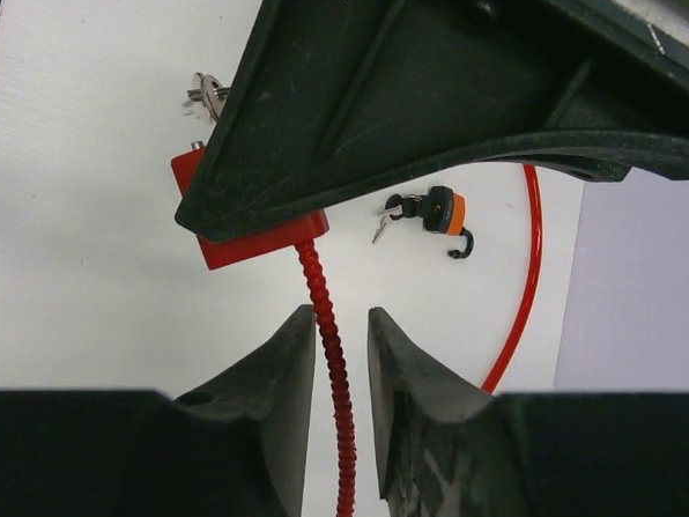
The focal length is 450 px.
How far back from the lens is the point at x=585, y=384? 636 millimeters
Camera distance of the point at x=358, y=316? 410 millimeters
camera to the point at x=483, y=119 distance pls 96 millimeters
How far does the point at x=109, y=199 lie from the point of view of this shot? 276 millimeters
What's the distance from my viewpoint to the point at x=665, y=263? 591 millimeters
